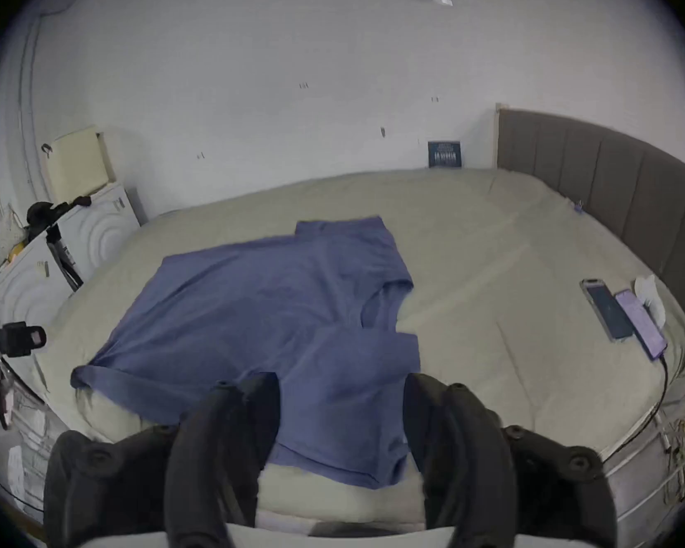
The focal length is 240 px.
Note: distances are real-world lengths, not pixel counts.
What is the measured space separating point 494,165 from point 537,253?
900 millimetres

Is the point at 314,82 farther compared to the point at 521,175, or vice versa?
the point at 314,82

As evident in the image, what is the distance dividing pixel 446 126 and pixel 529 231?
81.0 centimetres

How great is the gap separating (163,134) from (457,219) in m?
1.542

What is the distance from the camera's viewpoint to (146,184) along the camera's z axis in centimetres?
112.1

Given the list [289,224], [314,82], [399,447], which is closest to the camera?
[399,447]

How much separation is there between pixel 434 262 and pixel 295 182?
0.875 m

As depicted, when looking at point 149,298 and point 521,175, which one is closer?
point 149,298

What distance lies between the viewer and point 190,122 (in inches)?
36.38

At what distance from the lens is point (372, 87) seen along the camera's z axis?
85.6 cm

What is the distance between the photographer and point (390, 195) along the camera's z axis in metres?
0.712

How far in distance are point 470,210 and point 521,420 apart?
51.9cm

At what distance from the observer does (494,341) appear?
26.6 cm

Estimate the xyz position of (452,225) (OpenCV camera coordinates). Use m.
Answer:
(0.256, -0.113, 0.503)

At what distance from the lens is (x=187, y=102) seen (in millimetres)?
853

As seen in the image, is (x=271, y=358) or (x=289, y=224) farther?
(x=289, y=224)

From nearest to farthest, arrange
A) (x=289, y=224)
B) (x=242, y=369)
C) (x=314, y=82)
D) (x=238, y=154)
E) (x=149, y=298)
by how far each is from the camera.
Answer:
(x=242, y=369) < (x=149, y=298) < (x=289, y=224) < (x=314, y=82) < (x=238, y=154)

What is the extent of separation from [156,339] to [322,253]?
0.362 meters

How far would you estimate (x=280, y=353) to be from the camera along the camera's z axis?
11.62 inches

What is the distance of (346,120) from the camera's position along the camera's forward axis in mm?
958

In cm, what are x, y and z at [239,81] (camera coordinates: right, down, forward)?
(-50.3, -94.0, 82.0)

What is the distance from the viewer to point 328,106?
0.918 metres

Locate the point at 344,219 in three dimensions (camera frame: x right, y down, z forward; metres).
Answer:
(0.005, -0.142, 0.604)
